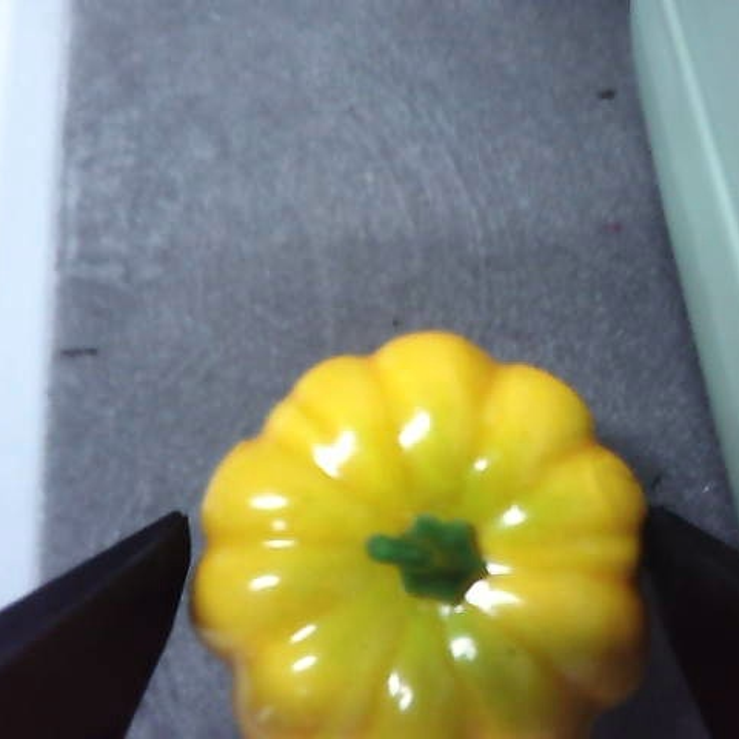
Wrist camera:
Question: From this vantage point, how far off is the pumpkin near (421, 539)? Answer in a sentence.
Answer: The depth is 104 mm.

